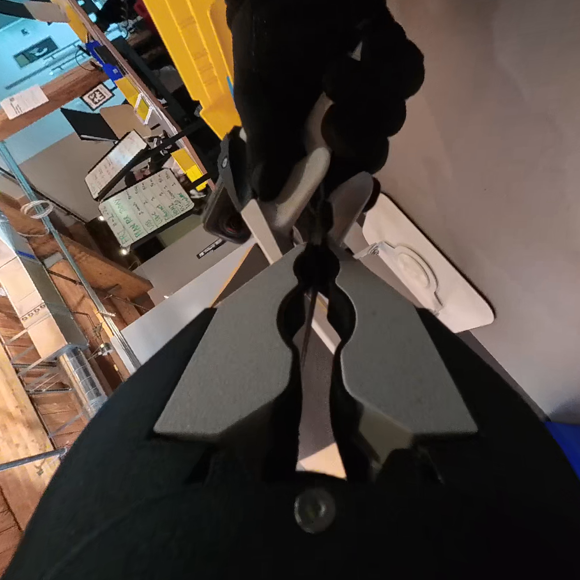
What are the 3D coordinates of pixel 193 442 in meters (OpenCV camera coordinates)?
(-0.017, 0.028, 0.065)

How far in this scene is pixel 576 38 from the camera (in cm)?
15.1

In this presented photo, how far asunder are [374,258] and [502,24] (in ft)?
1.47

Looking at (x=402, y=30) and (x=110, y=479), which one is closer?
(x=110, y=479)

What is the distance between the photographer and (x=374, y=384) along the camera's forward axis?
0.07 meters

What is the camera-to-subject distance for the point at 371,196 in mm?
185

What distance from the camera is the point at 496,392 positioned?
6.8 cm

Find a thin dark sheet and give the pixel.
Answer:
(310, 316)

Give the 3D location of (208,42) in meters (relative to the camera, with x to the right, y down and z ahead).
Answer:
(-0.115, -0.364, 0.485)

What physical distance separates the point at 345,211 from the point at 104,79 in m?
4.78

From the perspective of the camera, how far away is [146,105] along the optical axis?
253.0 cm

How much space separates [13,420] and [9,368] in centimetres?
47.1

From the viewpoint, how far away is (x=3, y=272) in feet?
11.82

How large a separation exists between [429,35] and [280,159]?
163mm

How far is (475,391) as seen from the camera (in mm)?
69

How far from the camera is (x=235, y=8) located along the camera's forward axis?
177mm

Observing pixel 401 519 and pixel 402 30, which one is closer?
pixel 401 519
